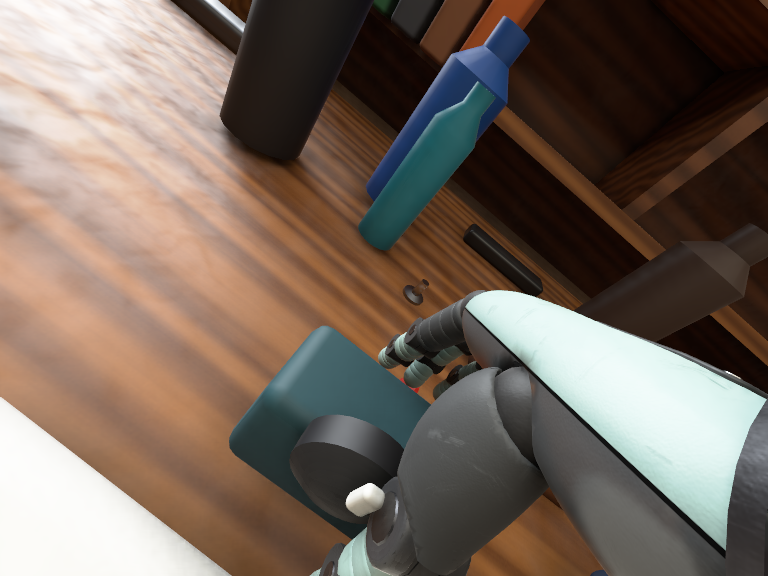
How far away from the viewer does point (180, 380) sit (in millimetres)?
184

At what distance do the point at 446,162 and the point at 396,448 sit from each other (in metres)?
0.288

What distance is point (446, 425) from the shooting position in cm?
7.4

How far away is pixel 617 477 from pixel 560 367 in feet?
0.069

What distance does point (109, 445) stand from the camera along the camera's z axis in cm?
15.0

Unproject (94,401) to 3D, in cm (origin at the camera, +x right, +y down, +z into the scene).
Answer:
(-14.2, 5.6, 15.7)

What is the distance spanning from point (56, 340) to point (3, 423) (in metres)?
0.083

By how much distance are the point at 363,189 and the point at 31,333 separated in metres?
0.402

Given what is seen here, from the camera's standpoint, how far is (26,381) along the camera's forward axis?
5.81 inches

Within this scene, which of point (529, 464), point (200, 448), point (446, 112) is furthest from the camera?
point (446, 112)

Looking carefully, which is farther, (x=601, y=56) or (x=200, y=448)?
(x=601, y=56)

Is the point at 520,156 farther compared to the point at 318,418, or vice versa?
the point at 520,156

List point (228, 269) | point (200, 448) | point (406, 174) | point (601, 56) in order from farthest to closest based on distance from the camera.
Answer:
point (601, 56) > point (406, 174) > point (228, 269) > point (200, 448)

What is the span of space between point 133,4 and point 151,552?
0.652 m

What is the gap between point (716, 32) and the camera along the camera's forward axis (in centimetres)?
53.4

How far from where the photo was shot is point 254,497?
0.169 m

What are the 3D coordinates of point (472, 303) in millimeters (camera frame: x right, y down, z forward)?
(32, 6, 115)

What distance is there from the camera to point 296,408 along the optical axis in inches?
4.65

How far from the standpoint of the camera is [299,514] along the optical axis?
0.176 metres

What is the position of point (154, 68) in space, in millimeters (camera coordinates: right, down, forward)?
(-268, -256, 374)

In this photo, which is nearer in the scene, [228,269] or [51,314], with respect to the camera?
[51,314]

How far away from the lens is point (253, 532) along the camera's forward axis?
16.0 centimetres

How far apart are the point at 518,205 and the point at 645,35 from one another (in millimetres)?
381
